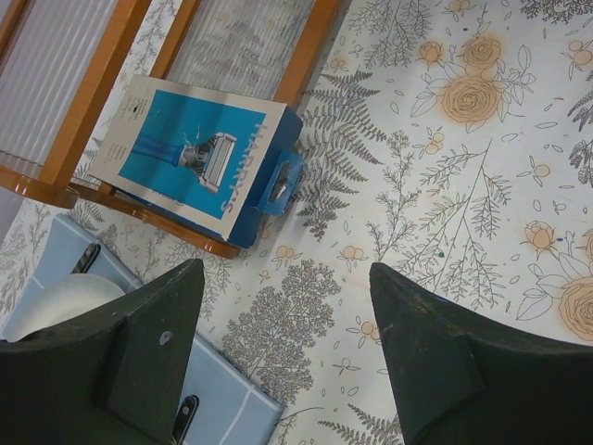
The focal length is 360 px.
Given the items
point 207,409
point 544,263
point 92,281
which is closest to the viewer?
point 544,263

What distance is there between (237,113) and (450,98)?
6.79 inches

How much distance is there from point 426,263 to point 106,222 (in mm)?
343

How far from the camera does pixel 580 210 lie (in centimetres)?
24.2

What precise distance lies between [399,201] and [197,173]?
0.166 m

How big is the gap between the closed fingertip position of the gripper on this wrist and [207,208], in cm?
15.5

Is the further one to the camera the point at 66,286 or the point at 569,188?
the point at 66,286

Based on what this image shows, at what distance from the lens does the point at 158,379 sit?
0.101 metres

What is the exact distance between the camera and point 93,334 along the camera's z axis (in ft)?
0.240

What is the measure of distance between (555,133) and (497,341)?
0.839 ft

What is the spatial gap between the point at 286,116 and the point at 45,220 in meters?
0.361

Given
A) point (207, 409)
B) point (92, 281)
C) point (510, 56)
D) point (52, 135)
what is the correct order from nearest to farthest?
point (52, 135) < point (510, 56) < point (207, 409) < point (92, 281)

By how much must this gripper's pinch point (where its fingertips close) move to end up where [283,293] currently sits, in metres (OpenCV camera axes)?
(-0.003, 0.040, 0.162)

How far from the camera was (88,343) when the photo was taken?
0.067 meters

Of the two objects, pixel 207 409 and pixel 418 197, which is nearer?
pixel 418 197

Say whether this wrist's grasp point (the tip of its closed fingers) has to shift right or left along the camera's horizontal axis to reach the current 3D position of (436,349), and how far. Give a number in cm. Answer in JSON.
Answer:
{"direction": "right", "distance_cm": 3.5}

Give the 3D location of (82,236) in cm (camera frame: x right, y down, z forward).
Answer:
(-23.6, 1.3, 41.1)

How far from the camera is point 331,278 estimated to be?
0.978ft

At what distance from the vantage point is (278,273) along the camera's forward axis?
0.317m

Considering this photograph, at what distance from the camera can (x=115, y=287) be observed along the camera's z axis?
32.9cm

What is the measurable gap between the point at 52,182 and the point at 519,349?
0.235 m

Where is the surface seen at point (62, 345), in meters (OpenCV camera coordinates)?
(-0.040, 0.021, 0.063)

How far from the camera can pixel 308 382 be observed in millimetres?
288

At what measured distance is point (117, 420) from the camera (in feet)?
0.254

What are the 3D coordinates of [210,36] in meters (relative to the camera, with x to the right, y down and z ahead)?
(-0.087, -0.211, 0.402)

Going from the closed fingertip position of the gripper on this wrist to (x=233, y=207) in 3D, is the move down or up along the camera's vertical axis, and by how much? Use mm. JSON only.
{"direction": "up", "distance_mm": 32}

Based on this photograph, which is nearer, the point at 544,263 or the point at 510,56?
the point at 544,263
